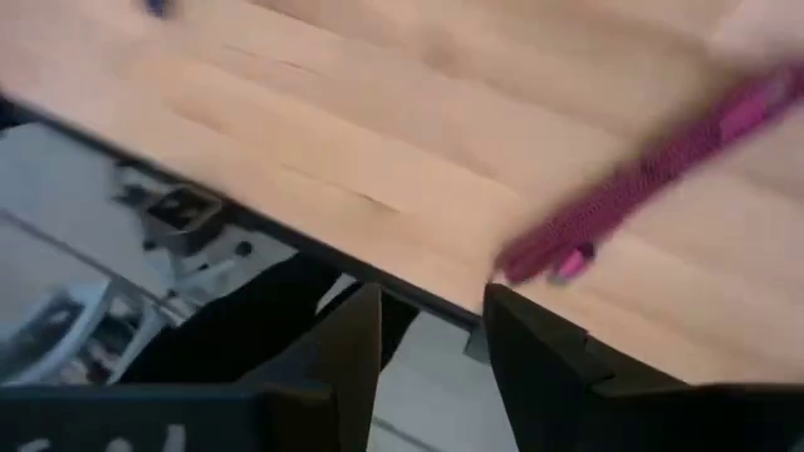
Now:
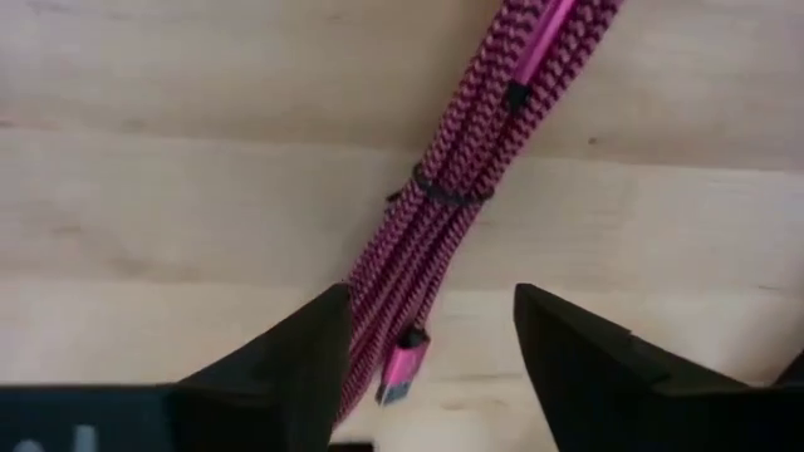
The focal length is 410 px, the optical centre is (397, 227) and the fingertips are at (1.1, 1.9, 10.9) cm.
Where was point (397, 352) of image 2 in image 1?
[573, 255]
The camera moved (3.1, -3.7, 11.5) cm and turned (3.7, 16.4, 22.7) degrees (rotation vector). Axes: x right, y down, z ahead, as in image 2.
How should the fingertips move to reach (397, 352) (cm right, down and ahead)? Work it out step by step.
Same point in image 1: (573, 255)
Lens distortion: small
With the camera's turn undone = (573, 255) rotated by (-3.7, -16.4, -22.7) degrees = (451, 235)
Shift in y = 235 - 352 = -117 px
Pixels from centre = 235 - 227 = 8 px
Depth = (focal length * move down - pixels from centre * move ahead) / shift = (410 * (-3.7) - 8 * 11.5) / (-117) = (-1517 - 92) / (-117) = -1609 / (-117) = 13.8 cm
Right of the camera = (x - centre x) * depth / focal length = (397 - 397) * 13.8 / 410 = 0.0 cm
Down from the camera = (y - centre y) * depth / focal length = (352 - 227) * 13.8 / 410 = 4.2 cm
Offset = (right, down, depth) - fingertips = (0.0, 4.2, 13.8) - (1.1, 1.9, 10.9) = (-1.1, 2.3, 2.9) cm
If I closed now, would that point be between the fingertips? no
